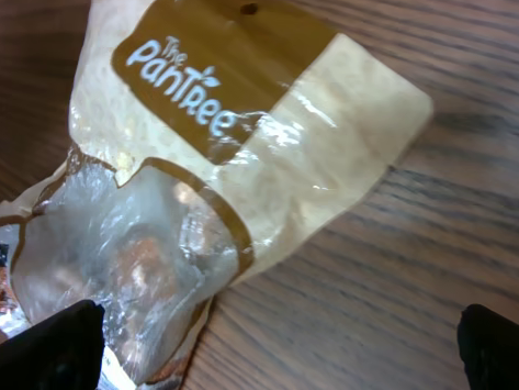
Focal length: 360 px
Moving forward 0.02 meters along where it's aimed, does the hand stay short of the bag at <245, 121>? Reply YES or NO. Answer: YES
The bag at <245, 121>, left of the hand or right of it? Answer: left
